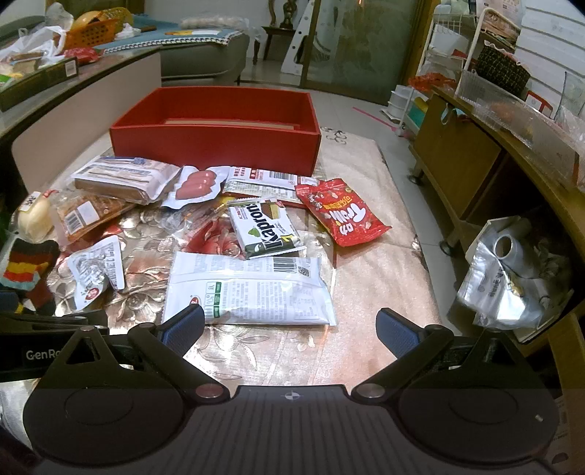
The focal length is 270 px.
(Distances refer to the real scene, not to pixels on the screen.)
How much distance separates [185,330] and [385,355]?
7.06 inches

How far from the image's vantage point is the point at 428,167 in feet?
2.655

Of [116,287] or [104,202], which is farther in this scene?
[104,202]

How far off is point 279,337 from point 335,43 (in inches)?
79.99

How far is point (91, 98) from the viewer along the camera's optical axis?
0.371 metres

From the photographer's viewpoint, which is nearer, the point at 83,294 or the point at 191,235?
the point at 83,294

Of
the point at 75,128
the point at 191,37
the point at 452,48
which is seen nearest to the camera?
the point at 75,128

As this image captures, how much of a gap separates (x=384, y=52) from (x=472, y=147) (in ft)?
4.762

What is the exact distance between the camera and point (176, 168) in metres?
0.336

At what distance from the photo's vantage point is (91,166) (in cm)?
27.4

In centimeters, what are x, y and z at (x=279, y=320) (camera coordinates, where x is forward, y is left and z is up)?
(21.2, 1.0, -5.8)

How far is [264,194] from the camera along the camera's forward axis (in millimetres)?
316

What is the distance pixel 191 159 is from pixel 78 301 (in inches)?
9.08

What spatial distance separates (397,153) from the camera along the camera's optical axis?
1162mm

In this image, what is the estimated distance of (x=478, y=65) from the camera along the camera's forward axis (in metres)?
0.608

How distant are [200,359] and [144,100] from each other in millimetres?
408

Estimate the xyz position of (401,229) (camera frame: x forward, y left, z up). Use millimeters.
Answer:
(336, -143, 24)

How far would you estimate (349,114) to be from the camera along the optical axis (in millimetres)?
1459

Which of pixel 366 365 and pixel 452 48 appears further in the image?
pixel 452 48

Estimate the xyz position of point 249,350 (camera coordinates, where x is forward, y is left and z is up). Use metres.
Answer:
(0.207, 0.034, -0.083)

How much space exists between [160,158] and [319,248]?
24.4 cm

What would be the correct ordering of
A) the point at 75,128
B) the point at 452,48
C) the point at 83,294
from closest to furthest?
the point at 83,294 < the point at 75,128 < the point at 452,48

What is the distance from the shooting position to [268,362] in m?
0.203
